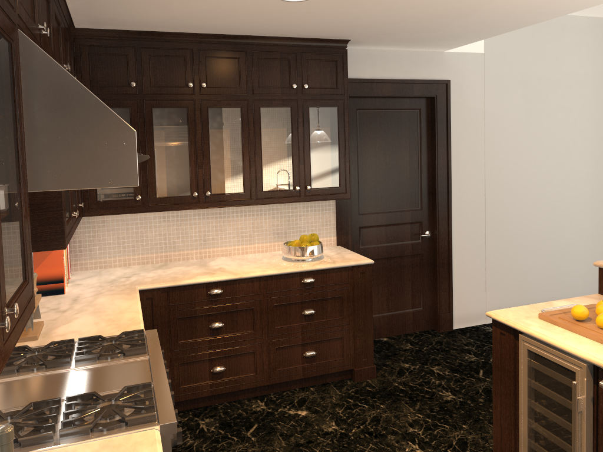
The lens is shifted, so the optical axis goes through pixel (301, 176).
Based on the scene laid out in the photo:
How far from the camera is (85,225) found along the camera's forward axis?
378 cm

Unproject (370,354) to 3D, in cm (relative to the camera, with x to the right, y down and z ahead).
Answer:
(52, 134, 393)

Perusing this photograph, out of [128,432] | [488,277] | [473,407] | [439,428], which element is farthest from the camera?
[488,277]

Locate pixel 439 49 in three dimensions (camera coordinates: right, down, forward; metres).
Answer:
(1.22, -1.13, 4.60)

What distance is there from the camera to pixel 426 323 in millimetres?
4896

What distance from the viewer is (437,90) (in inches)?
186

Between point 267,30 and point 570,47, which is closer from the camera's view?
point 267,30

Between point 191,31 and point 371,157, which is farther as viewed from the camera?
point 371,157

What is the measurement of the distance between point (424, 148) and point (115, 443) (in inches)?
150

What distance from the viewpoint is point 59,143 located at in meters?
1.49

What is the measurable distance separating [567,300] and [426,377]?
59.2 inches

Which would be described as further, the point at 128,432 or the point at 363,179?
the point at 363,179

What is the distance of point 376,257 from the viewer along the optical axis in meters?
4.68

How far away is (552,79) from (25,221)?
5.07 meters

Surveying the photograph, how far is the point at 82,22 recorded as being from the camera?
326cm

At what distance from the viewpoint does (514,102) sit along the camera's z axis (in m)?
5.01

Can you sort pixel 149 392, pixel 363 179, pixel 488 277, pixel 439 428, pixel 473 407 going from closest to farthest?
pixel 149 392 < pixel 439 428 < pixel 473 407 < pixel 363 179 < pixel 488 277

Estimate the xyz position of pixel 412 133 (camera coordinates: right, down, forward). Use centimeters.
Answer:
(102, -40, 476)

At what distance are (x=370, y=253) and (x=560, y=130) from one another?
236cm

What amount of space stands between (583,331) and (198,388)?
7.90ft

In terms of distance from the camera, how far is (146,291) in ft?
11.0

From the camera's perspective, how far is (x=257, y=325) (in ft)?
11.9

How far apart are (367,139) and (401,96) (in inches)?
19.1
